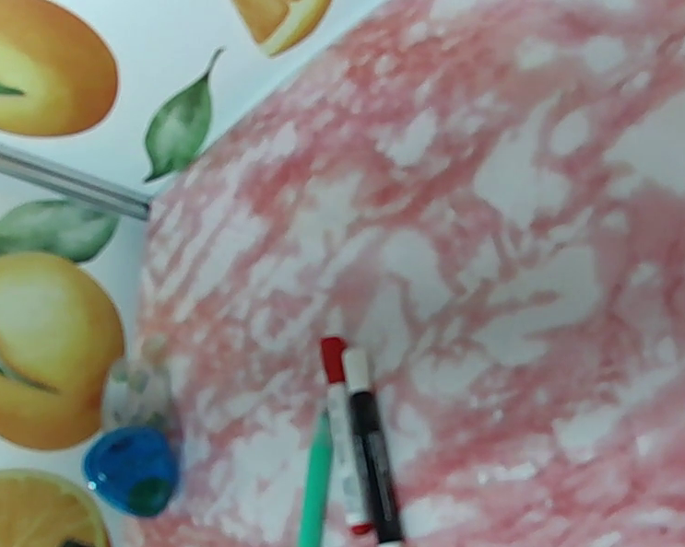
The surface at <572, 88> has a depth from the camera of 34.6 cm.
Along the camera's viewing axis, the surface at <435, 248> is 40.4 cm out.
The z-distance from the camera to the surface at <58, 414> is 75.4 cm.
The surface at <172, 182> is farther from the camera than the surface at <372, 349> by 39.1 cm.
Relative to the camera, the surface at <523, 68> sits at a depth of 38.2 cm.
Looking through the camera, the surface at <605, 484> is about 26.9 cm away.
